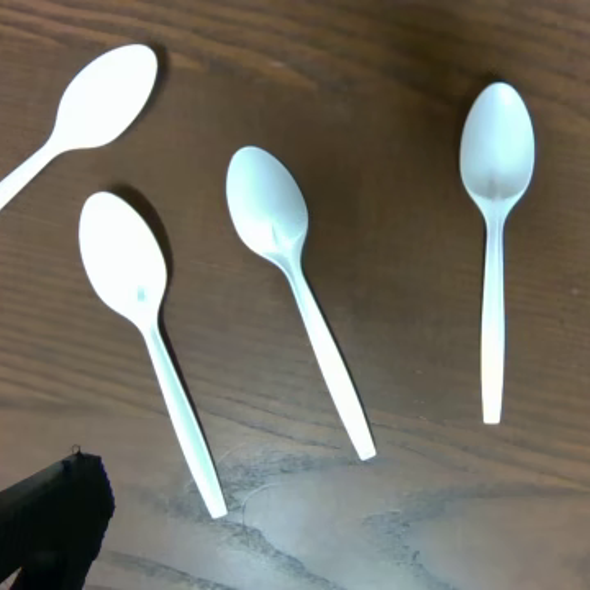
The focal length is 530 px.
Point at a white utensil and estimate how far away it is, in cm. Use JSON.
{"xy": [108, 90], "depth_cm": 26.4}
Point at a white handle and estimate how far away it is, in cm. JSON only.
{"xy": [181, 412], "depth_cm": 26.5}
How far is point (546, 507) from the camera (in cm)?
26.7
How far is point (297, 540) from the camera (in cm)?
26.4
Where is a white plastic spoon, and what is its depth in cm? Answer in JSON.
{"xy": [499, 141], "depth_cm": 26.4}
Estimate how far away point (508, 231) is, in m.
0.275
